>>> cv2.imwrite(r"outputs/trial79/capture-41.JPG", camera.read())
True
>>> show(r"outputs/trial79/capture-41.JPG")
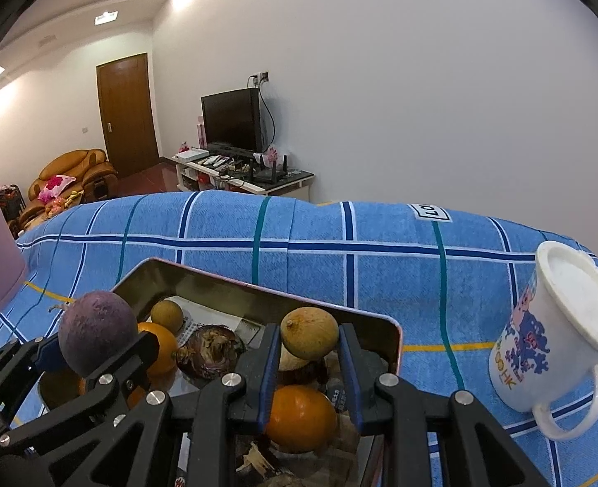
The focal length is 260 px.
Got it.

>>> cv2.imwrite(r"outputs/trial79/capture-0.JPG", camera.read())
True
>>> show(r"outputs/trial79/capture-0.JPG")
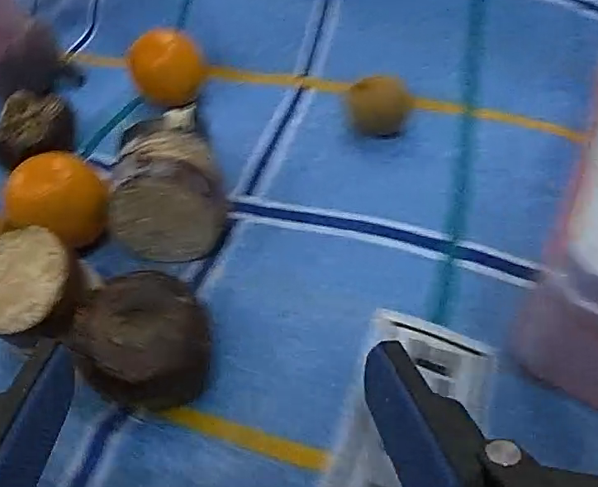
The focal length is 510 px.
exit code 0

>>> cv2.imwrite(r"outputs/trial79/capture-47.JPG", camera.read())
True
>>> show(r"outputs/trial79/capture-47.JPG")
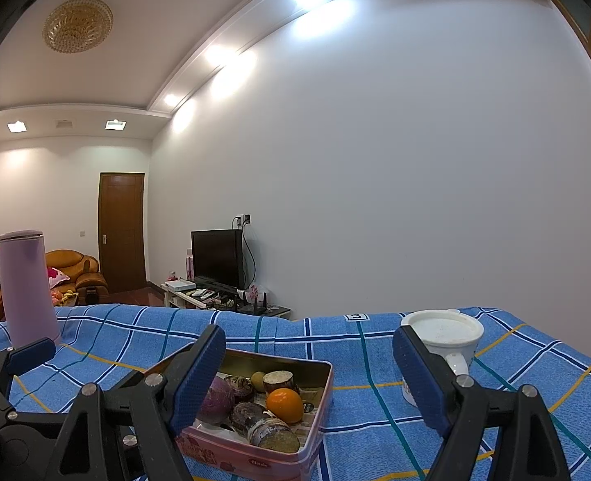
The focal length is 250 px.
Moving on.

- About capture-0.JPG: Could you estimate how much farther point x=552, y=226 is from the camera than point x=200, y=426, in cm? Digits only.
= 4.1
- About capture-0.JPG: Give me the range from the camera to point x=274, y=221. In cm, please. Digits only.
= 18.0
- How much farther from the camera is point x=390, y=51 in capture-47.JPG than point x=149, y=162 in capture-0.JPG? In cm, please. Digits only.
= 96.7
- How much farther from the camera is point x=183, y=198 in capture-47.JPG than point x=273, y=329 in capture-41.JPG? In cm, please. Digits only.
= 271.3
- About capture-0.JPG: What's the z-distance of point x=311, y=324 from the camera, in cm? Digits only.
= 15.0
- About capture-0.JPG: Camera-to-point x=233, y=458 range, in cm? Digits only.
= 12.3
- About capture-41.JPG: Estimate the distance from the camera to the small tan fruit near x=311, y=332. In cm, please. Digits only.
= 10.5
